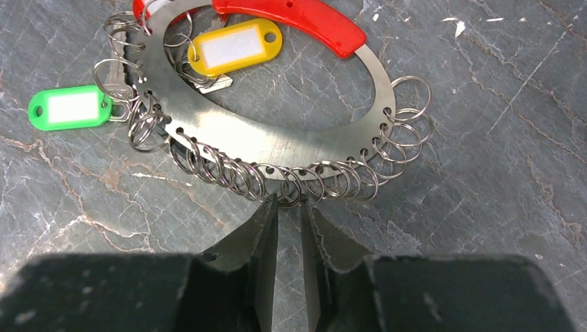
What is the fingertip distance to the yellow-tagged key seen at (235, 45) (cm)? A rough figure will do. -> 8 cm.
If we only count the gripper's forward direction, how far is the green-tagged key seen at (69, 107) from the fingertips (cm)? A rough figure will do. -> 4 cm.
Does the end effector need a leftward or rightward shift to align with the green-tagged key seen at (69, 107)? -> Left.
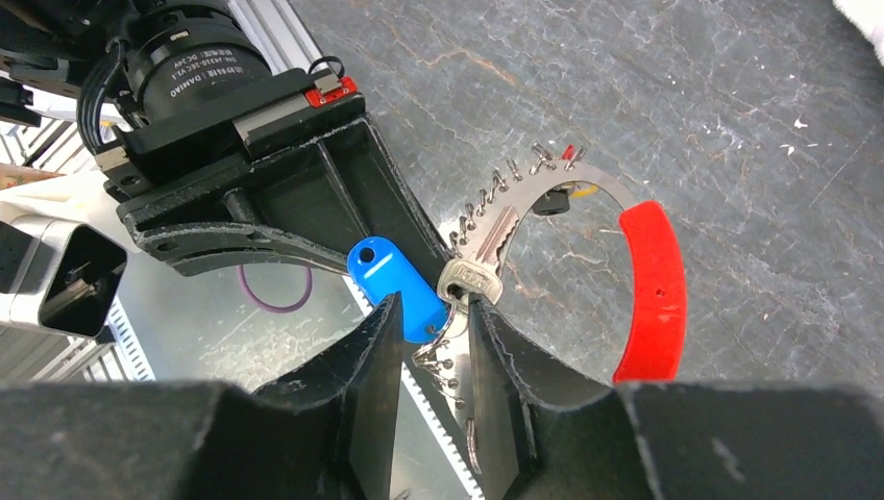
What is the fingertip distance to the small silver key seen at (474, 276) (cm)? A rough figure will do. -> 4 cm.
